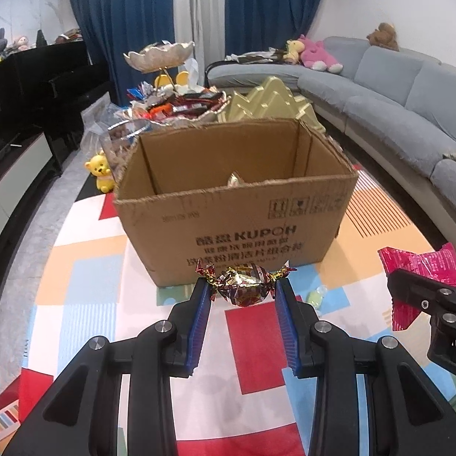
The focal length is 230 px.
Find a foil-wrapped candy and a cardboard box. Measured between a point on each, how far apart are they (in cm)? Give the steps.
Foil-wrapped candy: pixel (244, 284), depth ≈ 10.9 cm
Cardboard box: pixel (178, 209), depth ≈ 18.8 cm
Difference across the image ≈ 7.0 cm
Depth difference = 18.8 - 10.9 = 7.9 cm
Distance = sqrt(difference across the image^2 + depth difference^2) = sqrt(7.0^2 + 7.9^2) = 10.6 cm
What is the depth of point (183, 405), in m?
0.179
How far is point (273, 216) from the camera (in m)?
0.216
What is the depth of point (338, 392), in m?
0.047
